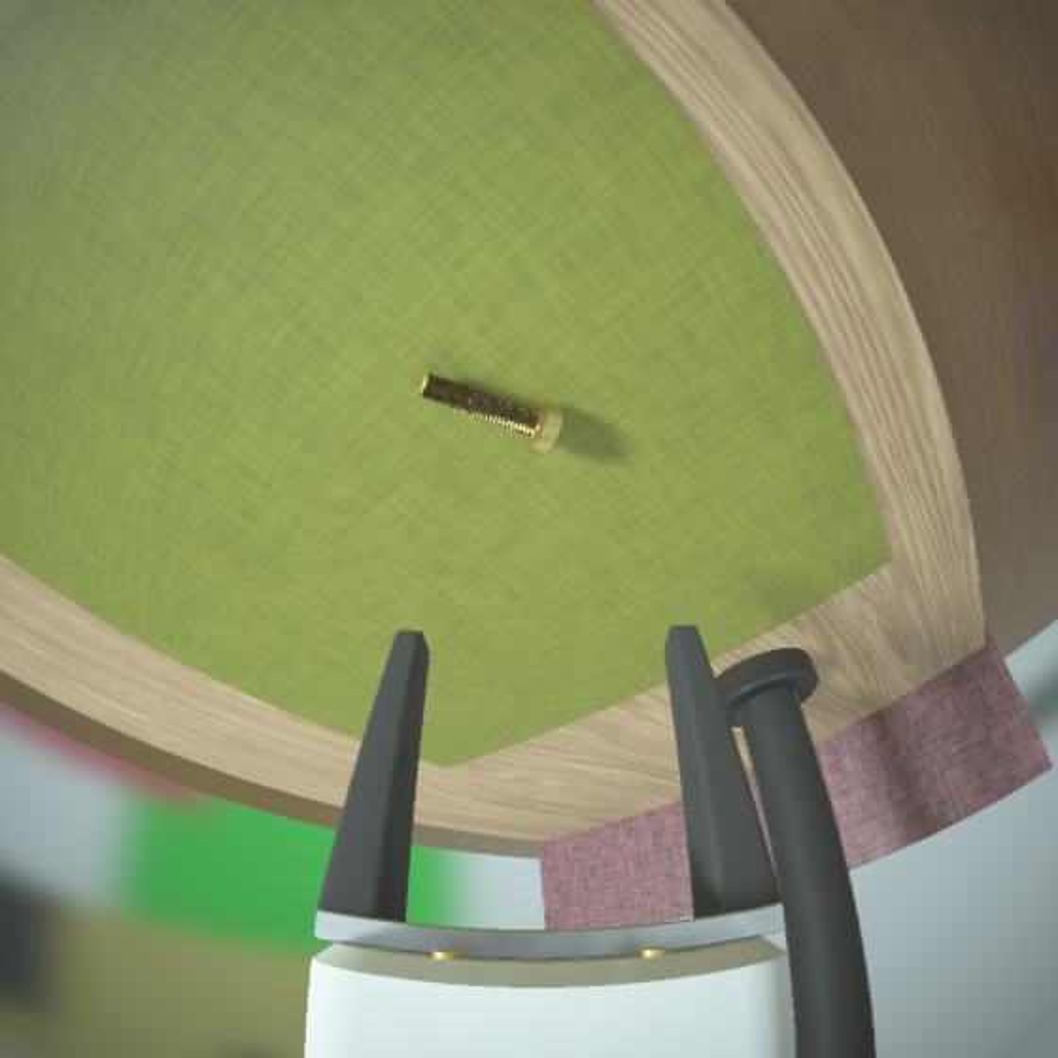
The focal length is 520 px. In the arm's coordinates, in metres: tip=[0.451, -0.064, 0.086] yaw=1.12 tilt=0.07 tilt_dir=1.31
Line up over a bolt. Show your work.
Bolt: pixel (497, 410)
Spot straight below the gripper: (524, 432)
Gap right in the image ≈ -0.009 m
Gap up in the image ≈ 0.019 m
Image right, in the arm's axes = (cos(yaw), sin(yaw)) = (cos(1.12), sin(1.12)) = (0.436, 0.900)
Image up, in the arm's axes = (-sin(yaw), cos(yaw)) = (-0.900, 0.436)
Move = gap right × image right + gap up × image up = -0.009 × (0.436, 0.900) + 0.019 × (-0.900, 0.436) = (-0.021, 0.000) m
New position = tip + move = (0.451, -0.064) + (-0.021, 0.000) = (0.430, -0.064) m
Length of the move = √((-0.021)² + 0.000²) = 0.021 m
Already lined up (within 0.02 m)? 0.021 ≥ 0.02, so no
